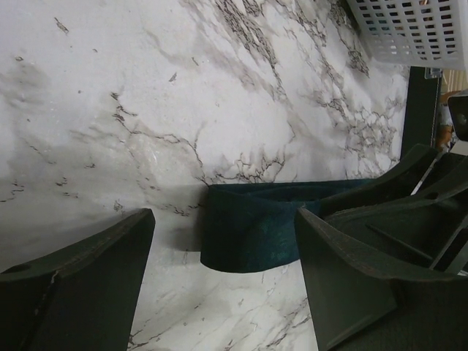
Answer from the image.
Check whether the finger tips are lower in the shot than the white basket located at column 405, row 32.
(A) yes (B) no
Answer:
A
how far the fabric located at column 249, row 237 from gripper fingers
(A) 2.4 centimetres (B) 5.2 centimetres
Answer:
A
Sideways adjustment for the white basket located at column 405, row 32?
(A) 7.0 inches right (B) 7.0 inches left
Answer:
A
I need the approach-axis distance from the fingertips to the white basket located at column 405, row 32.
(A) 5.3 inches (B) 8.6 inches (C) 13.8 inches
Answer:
B
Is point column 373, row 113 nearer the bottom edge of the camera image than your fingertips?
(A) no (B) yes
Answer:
A
